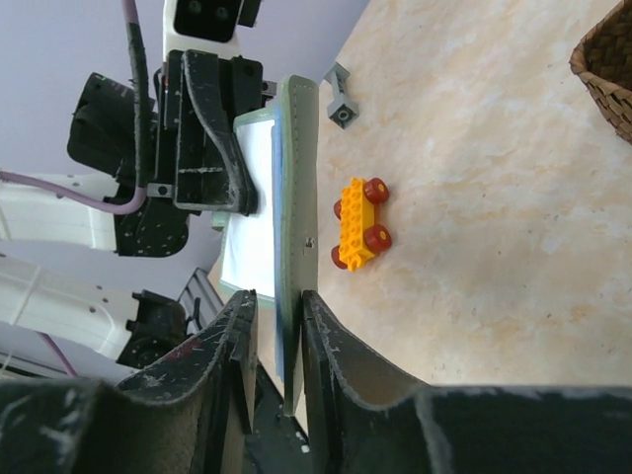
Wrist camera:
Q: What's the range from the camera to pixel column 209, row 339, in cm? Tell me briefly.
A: About 9.6 centimetres.
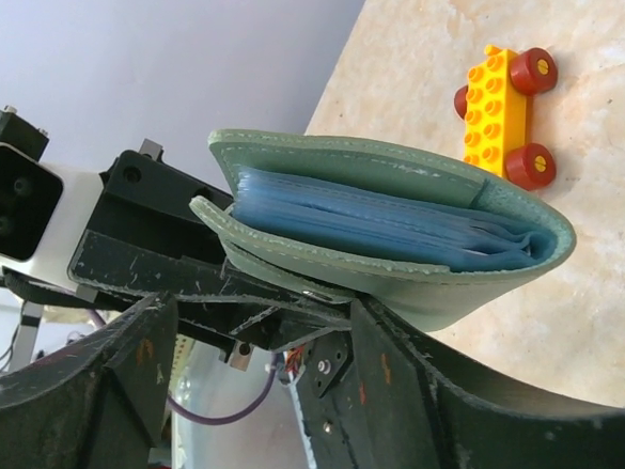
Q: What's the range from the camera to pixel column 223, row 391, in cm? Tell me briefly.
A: About 69.6 centimetres.
